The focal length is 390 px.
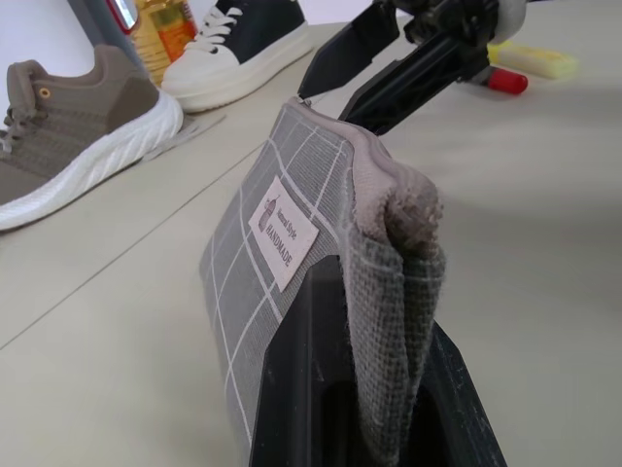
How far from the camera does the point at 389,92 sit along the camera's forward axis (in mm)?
179

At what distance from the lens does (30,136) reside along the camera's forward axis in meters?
0.35

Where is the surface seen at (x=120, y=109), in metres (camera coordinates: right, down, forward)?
(-0.193, -0.128, 0.386)

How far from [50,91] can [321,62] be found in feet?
0.91

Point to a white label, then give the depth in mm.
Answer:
[283,233], 137 mm

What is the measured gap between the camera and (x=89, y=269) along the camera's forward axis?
0.28 m

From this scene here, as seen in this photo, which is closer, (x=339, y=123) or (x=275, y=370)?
(x=275, y=370)

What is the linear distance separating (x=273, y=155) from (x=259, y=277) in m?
0.06

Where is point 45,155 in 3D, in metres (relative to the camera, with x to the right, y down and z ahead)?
(-0.249, -0.075, 0.356)

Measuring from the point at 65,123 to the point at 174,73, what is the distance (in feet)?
0.51

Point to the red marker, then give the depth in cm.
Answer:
[501,82], 33.4 cm

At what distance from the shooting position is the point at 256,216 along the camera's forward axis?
165 millimetres

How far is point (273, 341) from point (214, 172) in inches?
12.15

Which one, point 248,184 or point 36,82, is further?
point 36,82

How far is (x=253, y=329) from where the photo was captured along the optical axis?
13.5 cm

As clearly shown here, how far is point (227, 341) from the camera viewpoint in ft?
0.51

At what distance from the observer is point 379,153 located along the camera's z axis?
3.38 inches

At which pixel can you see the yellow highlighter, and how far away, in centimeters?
(535, 60), 34.8 centimeters

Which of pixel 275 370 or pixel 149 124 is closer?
pixel 275 370

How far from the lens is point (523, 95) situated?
12.79 inches
